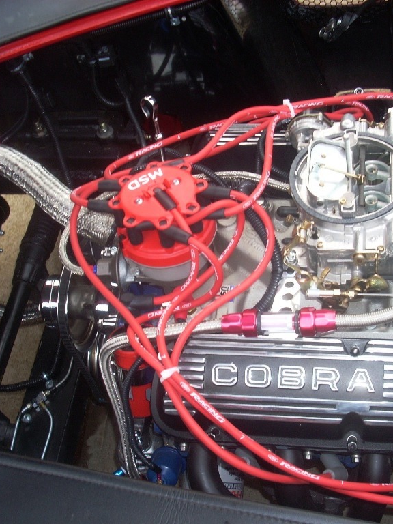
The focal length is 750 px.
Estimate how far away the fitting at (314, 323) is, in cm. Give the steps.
Edge pixels: (296, 322), (336, 322)
Physical span ≈ 4.5 cm
Span in the image = 336 - 296 = 40 px
Distance = focal length * physical span / span in the image = 750 * 4.5 / 40 = 84.4 cm
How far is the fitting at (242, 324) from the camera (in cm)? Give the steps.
Edge pixels: (220, 323), (258, 323)
Physical span ≈ 4.4 cm
Span in the image = 258 - 220 = 38 px
Distance = focal length * physical span / span in the image = 750 * 4.4 / 38 = 86.8 cm
